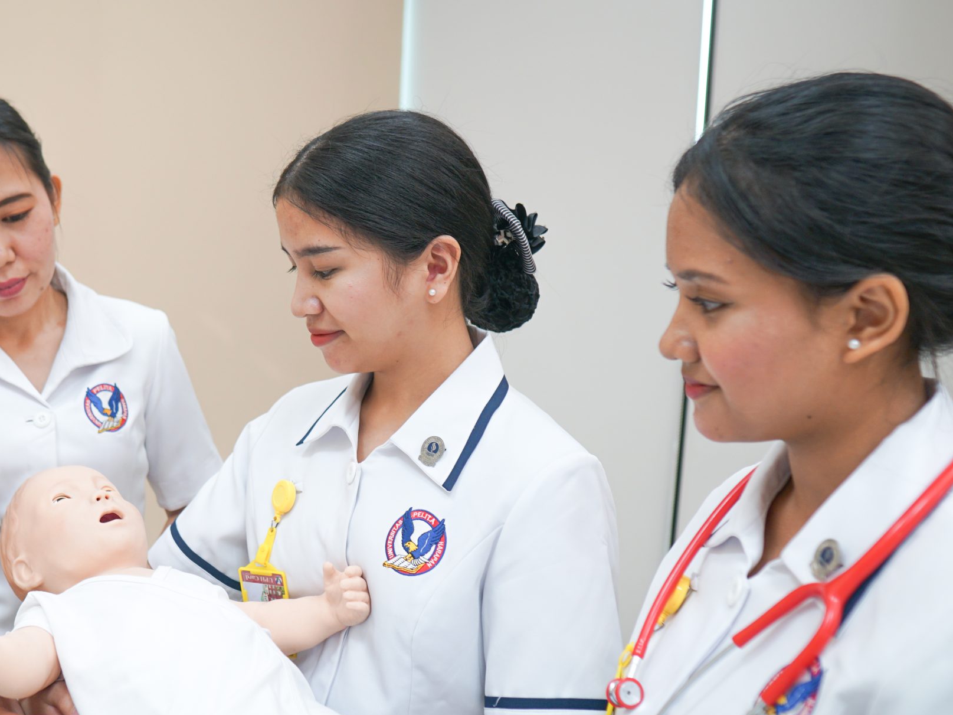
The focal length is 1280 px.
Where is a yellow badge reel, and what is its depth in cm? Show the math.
Location: (261, 567)
Endpoints: (256, 600), (287, 480)
Span in pixels = √((287 − 256)² + (600 − 480)²) = 124 px
Actual span ≈ 11.1 cm
Distance = focal length × actual span ÷ span in pixels = 1280 × 11.1 ÷ 124 = 114.6 cm
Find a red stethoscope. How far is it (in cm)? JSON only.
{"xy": [785, 606], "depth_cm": 85.0}
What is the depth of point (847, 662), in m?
0.807
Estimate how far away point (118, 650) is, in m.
1.043
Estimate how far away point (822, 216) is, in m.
0.821
